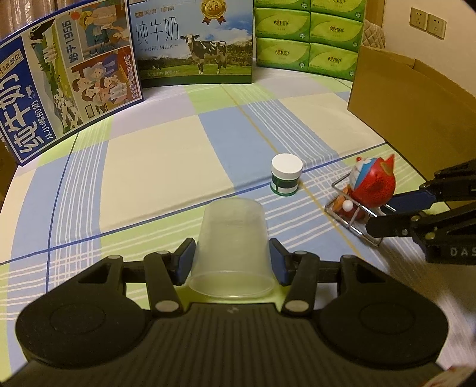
How wide does the small white-lidded green jar measure?
Answer:
2.8 centimetres
Could you tell me how long the small white-lidded green jar is in the real world?
Answer:
4.3 centimetres
How far is the checked cloth from where the picture was taken?
Answer:
26.1 centimetres
